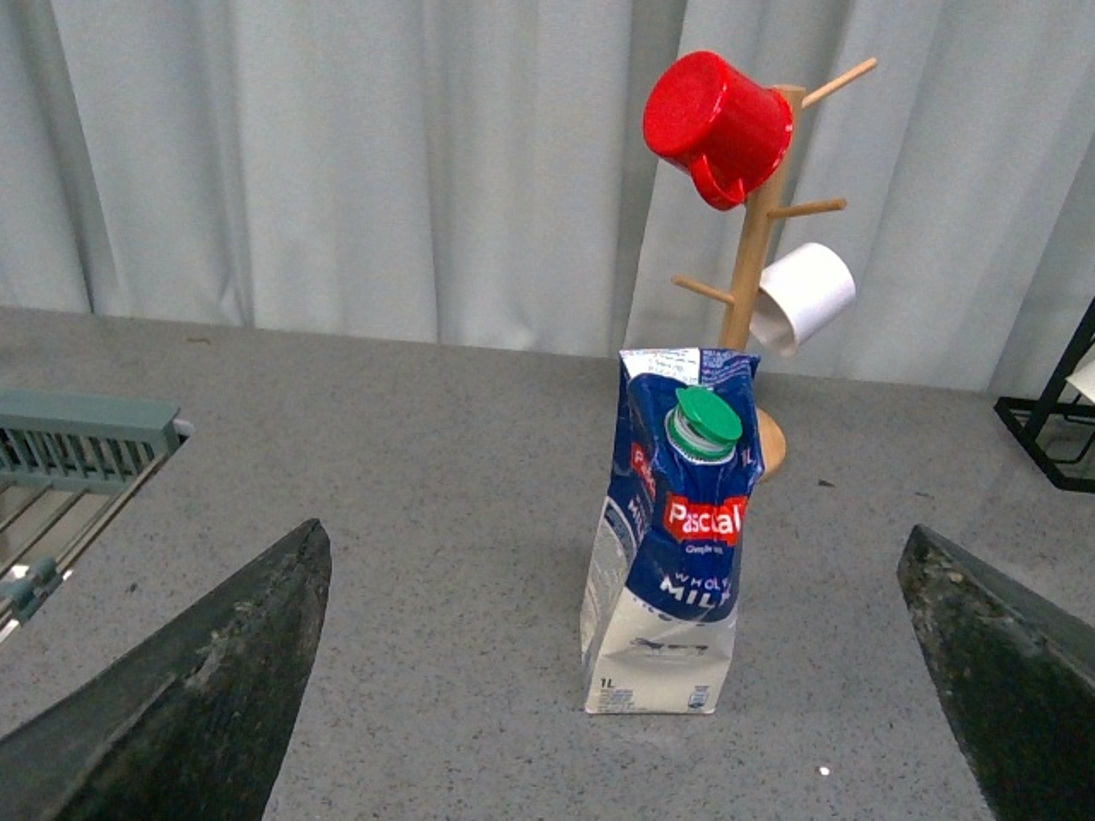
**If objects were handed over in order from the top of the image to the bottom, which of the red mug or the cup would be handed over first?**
the red mug

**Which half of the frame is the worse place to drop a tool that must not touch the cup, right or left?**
right

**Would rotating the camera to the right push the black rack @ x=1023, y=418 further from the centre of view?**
no

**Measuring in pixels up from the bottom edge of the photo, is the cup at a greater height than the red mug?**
no

